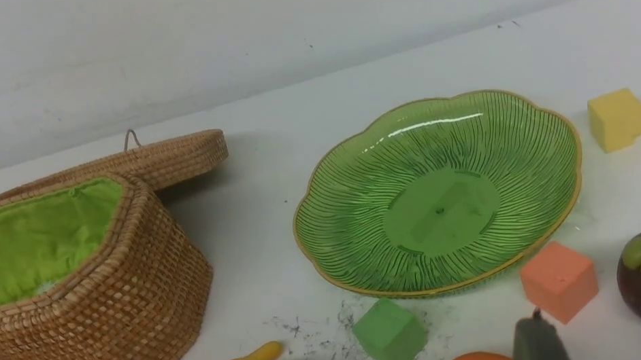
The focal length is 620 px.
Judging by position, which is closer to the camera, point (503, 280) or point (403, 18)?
point (503, 280)

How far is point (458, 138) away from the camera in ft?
1.925

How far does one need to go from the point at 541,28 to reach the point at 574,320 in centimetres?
41.3

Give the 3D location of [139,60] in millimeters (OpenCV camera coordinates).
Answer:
(-247, -164, 880)

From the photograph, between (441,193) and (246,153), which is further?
(246,153)

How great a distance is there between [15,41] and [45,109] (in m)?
0.114

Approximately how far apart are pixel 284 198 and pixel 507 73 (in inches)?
10.92

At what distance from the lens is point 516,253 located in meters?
0.464

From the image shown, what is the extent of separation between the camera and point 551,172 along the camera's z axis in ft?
1.656

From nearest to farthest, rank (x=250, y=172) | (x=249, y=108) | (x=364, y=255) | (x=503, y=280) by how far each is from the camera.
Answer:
(x=503, y=280), (x=364, y=255), (x=250, y=172), (x=249, y=108)

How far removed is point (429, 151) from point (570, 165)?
0.489 feet

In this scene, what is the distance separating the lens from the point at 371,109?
2.381 ft

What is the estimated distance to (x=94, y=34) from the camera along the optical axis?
85.9 centimetres

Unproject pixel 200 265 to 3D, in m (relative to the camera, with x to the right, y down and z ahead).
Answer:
(-0.113, 0.081, 0.586)

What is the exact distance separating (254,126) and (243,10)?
0.494 feet

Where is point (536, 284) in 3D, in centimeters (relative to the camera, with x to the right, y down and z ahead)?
(14.7, 7.1, 41.1)

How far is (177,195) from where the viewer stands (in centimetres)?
75.0

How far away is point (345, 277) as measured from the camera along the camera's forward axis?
20.07 inches

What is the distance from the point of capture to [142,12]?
83.1 cm

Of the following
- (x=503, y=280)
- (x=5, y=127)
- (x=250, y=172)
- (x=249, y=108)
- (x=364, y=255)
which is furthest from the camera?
(x=5, y=127)

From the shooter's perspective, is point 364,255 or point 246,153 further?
point 246,153

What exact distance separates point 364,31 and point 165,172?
0.344 m

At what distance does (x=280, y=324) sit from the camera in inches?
20.53
